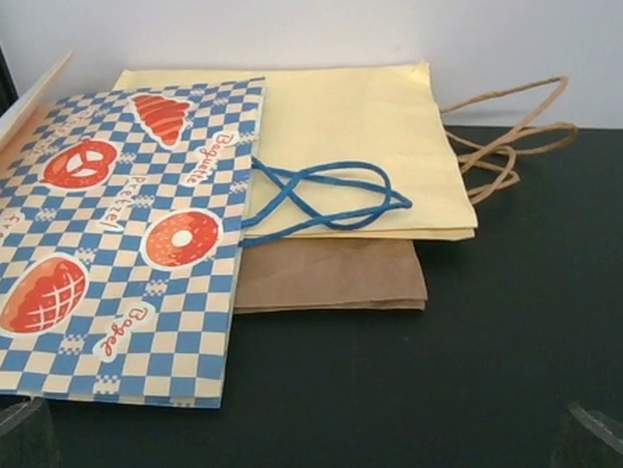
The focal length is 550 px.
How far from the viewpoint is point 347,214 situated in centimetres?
28.5

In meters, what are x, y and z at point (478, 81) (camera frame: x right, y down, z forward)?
(0.147, -0.134, 0.486)

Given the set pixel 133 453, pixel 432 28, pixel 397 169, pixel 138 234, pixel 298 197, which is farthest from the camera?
pixel 432 28

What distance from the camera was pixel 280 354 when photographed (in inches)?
11.11

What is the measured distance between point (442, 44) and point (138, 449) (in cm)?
39.0

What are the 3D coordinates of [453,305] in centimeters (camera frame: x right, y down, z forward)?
(8.0, 4.0, 30.9)

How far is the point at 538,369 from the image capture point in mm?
274

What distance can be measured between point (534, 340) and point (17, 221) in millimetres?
306

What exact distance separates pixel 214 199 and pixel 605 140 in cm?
33.0

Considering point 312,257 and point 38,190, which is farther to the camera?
point 38,190

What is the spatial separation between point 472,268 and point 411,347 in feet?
0.249

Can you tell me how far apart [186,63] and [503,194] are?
0.953ft

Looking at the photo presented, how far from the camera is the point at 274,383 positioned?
26.7 centimetres

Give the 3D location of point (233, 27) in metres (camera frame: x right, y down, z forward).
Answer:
(-0.065, -0.174, 0.464)

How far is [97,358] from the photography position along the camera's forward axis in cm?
26.0

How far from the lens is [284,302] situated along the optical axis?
0.983 feet

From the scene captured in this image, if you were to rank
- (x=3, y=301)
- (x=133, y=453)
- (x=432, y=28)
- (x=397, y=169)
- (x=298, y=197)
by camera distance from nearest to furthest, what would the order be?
(x=133, y=453), (x=3, y=301), (x=298, y=197), (x=397, y=169), (x=432, y=28)

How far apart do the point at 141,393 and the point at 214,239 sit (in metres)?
0.098

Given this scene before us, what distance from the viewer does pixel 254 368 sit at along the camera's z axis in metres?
0.275

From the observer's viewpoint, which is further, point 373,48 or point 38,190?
point 373,48

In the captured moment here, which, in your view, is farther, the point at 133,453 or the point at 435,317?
the point at 435,317

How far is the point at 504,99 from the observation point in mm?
493

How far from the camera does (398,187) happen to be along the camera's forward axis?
13.83 inches
